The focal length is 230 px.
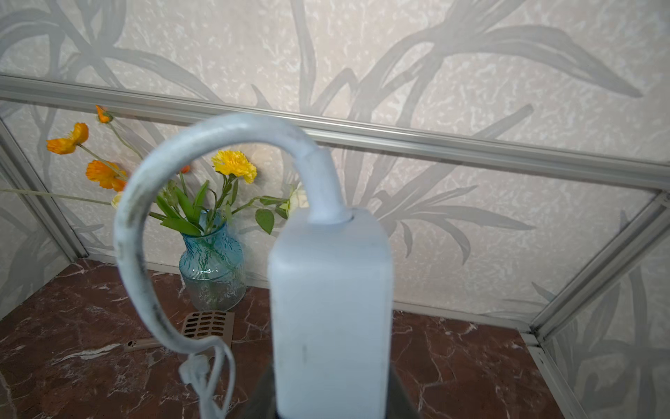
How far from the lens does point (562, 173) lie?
1.193ft

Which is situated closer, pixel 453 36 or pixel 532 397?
pixel 453 36

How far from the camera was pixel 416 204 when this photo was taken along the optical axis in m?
0.465

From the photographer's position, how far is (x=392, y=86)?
0.359 metres

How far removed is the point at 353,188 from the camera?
462 millimetres

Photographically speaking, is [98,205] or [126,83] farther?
[98,205]

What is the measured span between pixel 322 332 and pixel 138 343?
58.5 cm

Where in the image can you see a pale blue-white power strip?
(330, 308)

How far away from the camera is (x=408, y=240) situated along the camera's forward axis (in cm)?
51.4

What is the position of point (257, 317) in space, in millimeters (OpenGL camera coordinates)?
(-157, -222, -528)

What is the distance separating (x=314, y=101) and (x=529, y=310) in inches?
26.96

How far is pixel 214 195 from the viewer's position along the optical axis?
49.7 centimetres

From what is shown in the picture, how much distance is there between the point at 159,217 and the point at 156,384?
281mm

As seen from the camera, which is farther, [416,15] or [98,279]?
[98,279]

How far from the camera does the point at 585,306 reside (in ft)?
1.657

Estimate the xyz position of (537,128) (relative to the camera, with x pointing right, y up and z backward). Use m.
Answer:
(0.330, 0.121, -0.367)

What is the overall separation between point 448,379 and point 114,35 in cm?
80.3

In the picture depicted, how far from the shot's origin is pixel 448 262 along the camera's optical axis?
1.750 feet
